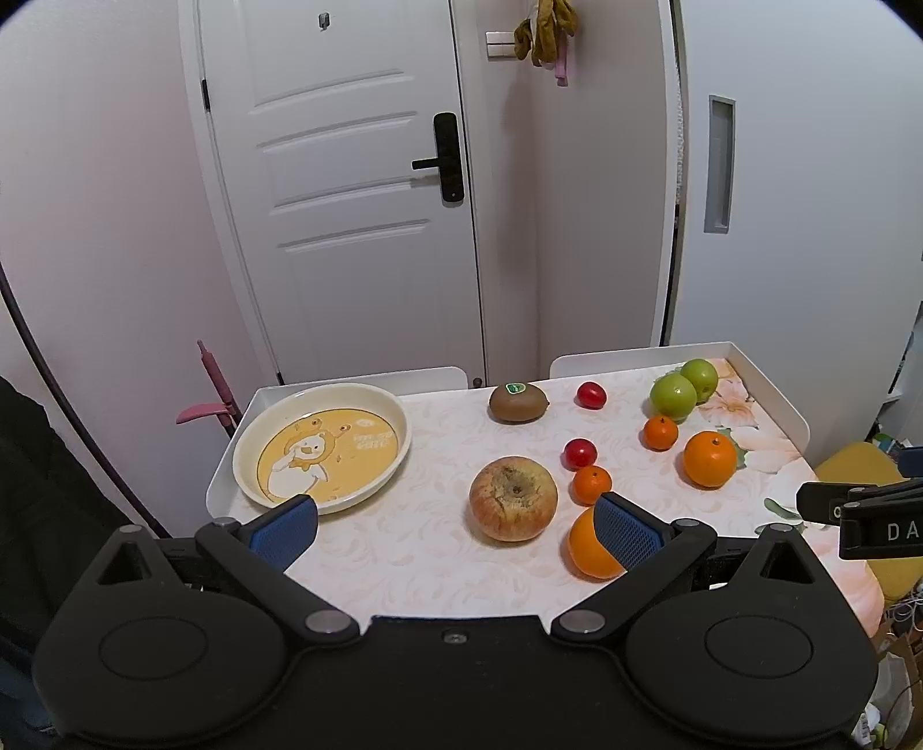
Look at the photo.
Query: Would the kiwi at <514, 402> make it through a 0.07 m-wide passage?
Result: yes
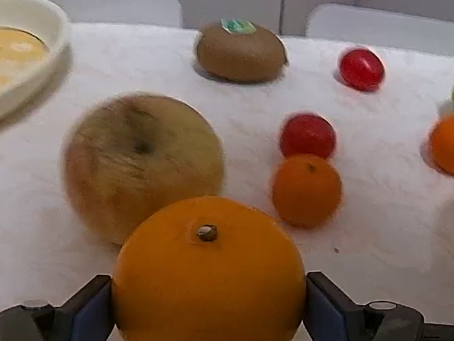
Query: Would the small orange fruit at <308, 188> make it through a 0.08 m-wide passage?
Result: yes
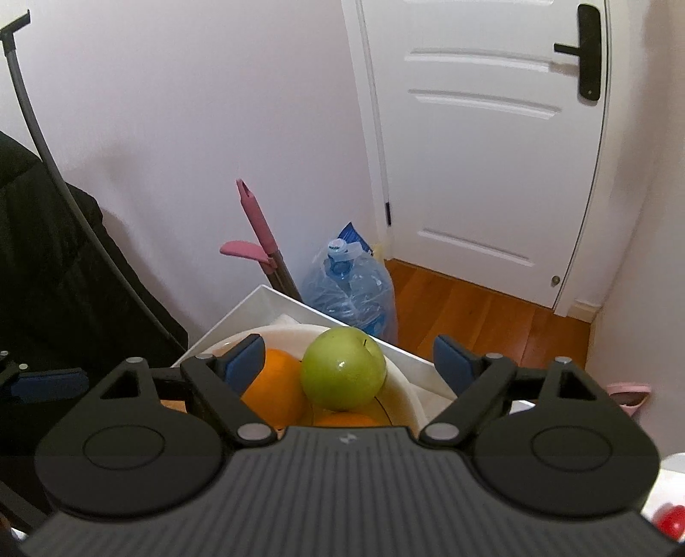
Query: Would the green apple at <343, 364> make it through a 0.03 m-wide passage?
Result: no
